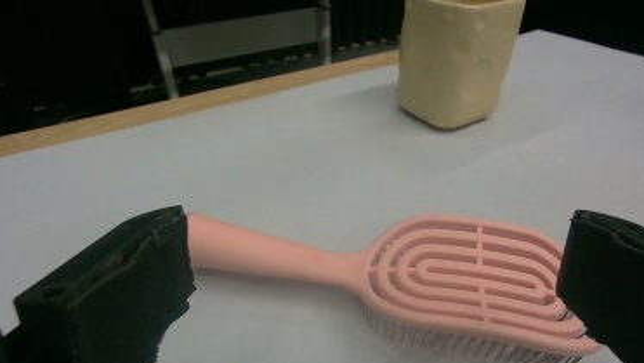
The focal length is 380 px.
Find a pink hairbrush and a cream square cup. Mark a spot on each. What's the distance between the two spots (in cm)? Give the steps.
Pink hairbrush: at (453, 275), depth ≈ 18.6 cm
Cream square cup: at (459, 32), depth ≈ 30.3 cm
Difference in the image plane ≈ 18.0 cm
Depth difference = 30.3 - 18.6 = 11.7 cm
Total distance = sqrt(difference in the image plane^2 + depth difference^2) = sqrt(18.0^2 + 11.7^2) = 21.5 cm
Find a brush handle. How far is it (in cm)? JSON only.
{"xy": [230, 247], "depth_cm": 20.4}
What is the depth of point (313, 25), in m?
1.771
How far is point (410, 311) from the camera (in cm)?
17.1
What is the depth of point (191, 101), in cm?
46.8
